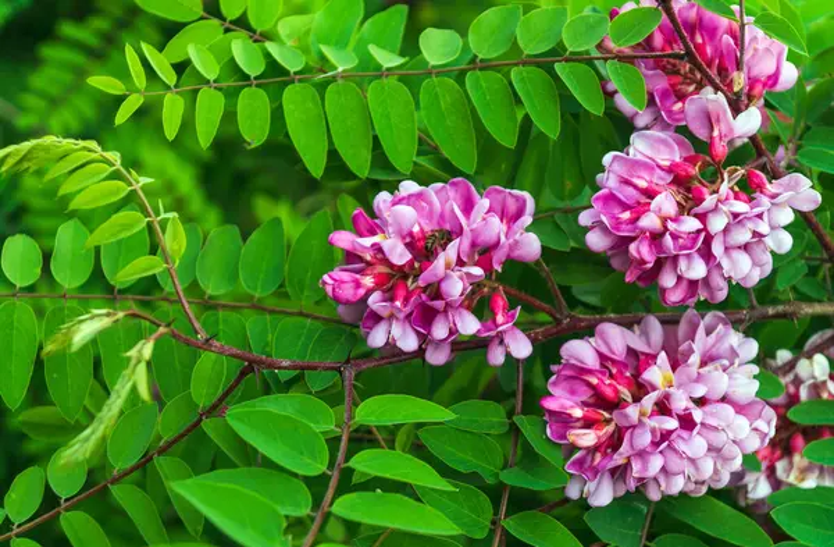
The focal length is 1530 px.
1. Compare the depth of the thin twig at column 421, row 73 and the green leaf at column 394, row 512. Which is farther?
It would be the thin twig.
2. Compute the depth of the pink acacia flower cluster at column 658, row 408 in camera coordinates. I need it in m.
Its depth is about 0.604 metres.
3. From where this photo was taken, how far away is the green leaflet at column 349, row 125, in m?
Around 0.658 metres.
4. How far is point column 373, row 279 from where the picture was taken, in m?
Maybe 0.601 metres.
